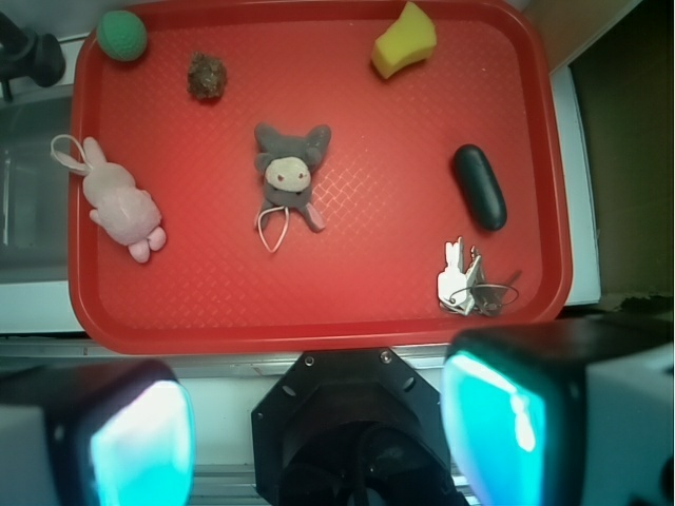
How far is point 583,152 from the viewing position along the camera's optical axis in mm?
301

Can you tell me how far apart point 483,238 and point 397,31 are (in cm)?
18.5

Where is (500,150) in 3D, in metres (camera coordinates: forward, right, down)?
(0.297, 0.157, -0.094)

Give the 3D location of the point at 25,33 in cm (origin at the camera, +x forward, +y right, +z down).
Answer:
(26.3, -25.6, -19.6)

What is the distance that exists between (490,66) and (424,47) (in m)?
0.076

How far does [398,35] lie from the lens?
0.272m

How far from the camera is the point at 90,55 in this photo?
28.3 centimetres

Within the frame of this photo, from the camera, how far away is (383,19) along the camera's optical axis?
11.87 inches

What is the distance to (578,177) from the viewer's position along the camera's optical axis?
0.983 ft

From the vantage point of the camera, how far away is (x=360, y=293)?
0.287m

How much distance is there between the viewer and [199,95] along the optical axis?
0.284 m

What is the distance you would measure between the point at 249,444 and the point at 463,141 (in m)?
0.312

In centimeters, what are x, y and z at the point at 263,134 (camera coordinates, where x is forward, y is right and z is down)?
(26.8, -4.4, -9.6)

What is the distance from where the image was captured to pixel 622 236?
276 millimetres

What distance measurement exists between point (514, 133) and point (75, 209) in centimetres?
37.8

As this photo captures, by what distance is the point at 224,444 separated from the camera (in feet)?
0.914

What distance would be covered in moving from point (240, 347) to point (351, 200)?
14.8 cm

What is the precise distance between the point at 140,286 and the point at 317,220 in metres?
0.156
